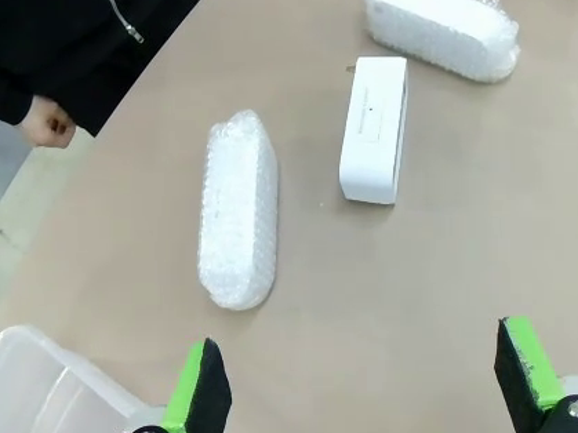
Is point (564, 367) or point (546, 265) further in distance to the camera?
point (546, 265)

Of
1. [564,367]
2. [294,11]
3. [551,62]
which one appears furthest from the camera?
[294,11]

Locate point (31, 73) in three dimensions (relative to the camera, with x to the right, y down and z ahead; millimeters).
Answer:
(-377, -201, 638)

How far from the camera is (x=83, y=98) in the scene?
0.731 meters

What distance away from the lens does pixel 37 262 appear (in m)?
0.539

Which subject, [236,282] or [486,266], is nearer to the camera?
[236,282]

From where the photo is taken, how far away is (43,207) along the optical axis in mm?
1680

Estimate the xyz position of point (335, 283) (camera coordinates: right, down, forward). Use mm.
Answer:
(44, 63, 467)

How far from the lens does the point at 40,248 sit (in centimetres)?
54.4

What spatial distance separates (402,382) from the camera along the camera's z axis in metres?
0.426

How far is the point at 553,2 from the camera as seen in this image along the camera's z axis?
51.5 centimetres

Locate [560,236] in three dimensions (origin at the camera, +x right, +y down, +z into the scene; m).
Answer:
(0.262, 0.021, 0.434)

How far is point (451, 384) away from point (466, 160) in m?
0.220

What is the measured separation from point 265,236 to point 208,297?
9.4 centimetres

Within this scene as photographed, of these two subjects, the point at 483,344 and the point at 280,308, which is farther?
the point at 280,308

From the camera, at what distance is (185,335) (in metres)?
0.479

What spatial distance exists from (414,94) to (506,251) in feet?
0.634

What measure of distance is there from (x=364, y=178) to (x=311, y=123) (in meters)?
0.125

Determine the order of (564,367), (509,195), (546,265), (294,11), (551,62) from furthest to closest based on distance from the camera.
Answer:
(294,11) > (551,62) > (509,195) > (546,265) > (564,367)

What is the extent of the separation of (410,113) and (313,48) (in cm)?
14.1

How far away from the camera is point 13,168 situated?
1.781m

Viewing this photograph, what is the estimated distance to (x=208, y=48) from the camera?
585 mm

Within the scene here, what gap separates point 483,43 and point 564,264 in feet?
0.748
